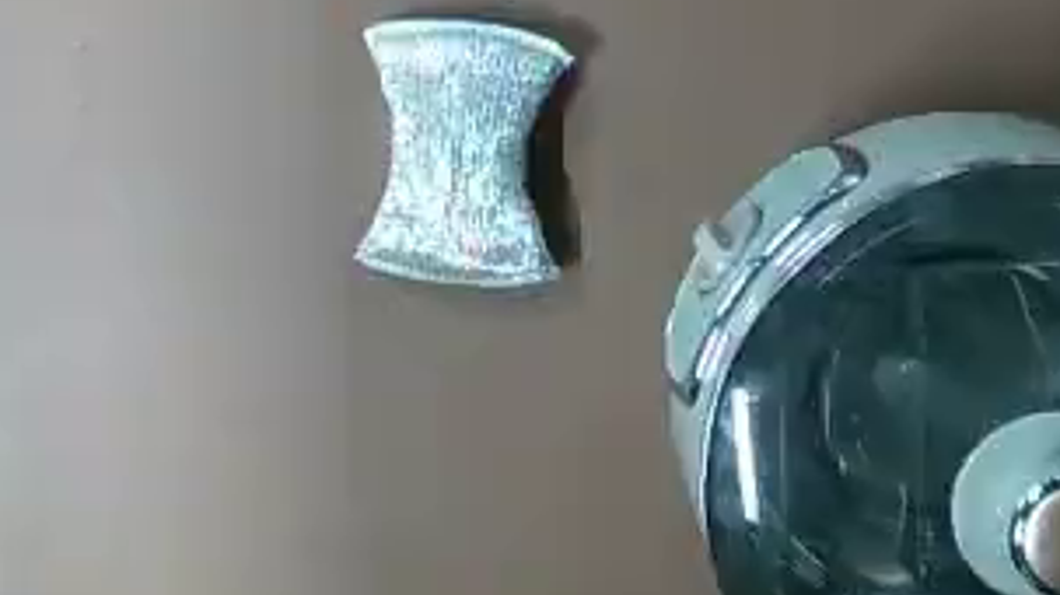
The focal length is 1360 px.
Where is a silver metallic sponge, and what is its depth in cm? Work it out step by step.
Pixel: (467, 82)
Endpoints: (453, 280), (470, 22)
Apparent size = sqrt((470 - 453)^2 + (280 - 22)^2) = 259 px
Real size: about 11.7 cm
Depth = focal length * real size / apparent size = 1360 * 11.7 / 259 = 61.4 cm
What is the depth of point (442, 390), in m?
0.64
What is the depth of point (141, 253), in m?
0.64
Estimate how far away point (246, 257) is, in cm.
63.4
